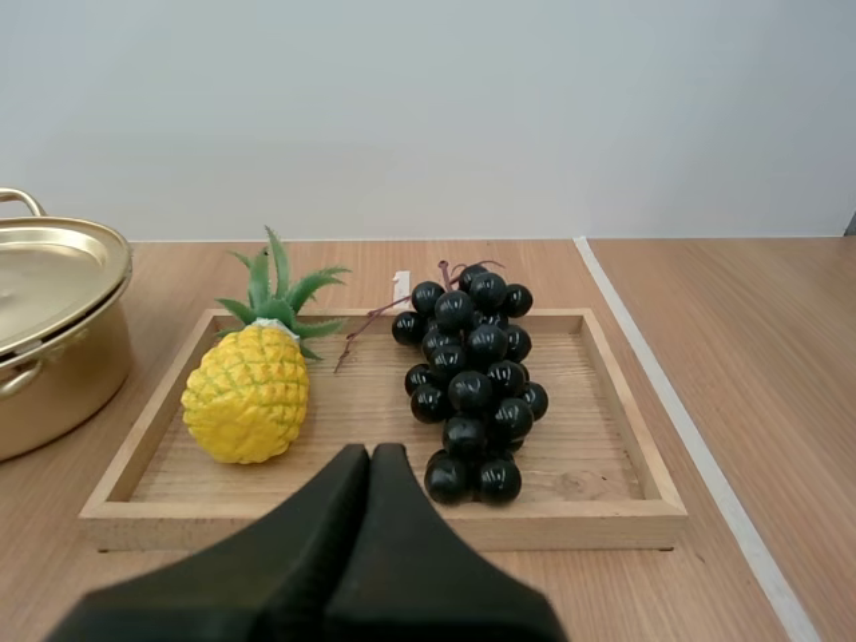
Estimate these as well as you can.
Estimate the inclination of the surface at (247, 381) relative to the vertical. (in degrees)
64 degrees
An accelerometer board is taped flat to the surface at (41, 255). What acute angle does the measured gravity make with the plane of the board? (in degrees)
82 degrees
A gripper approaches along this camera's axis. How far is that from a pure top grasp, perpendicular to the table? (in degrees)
55 degrees
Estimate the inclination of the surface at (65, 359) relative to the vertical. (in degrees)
18 degrees
